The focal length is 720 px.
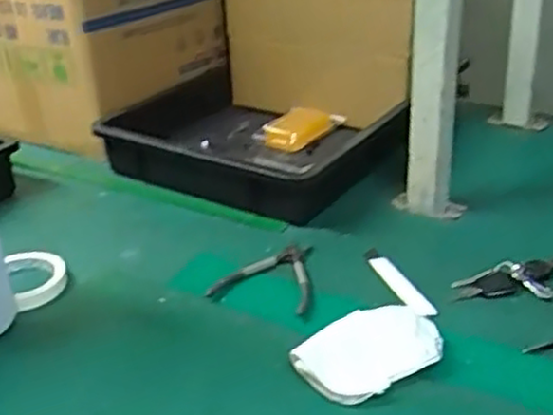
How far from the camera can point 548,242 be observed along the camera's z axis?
0.823 m

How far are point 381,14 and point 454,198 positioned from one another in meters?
0.306

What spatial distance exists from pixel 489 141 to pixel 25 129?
747 millimetres

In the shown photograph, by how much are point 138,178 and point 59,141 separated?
210 mm

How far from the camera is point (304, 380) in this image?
632 mm

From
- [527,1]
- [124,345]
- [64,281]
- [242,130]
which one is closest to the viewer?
[124,345]

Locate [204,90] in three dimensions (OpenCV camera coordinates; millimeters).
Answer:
(-122, -197, 1214)

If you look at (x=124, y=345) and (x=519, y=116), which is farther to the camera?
(x=519, y=116)

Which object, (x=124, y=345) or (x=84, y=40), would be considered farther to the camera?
(x=84, y=40)

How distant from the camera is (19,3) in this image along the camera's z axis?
1028mm

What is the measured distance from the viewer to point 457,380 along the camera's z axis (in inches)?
24.84

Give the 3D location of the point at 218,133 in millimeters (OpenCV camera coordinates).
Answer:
(-93, -119, 1158)

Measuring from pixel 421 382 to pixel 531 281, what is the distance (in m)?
0.204

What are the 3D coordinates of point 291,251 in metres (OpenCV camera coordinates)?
(0.017, 0.050, 0.815)

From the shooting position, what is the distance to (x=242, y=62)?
121.2cm

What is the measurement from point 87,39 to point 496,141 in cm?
62.9

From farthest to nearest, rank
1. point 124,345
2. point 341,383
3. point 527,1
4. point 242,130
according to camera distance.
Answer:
1. point 242,130
2. point 527,1
3. point 124,345
4. point 341,383

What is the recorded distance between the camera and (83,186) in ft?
3.328

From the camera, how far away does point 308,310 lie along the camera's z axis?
0.739 metres

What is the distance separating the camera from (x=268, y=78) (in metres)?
1.198

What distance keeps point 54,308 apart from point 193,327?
6.11 inches

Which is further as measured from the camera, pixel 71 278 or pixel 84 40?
pixel 84 40

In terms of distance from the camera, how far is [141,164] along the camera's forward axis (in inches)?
39.07
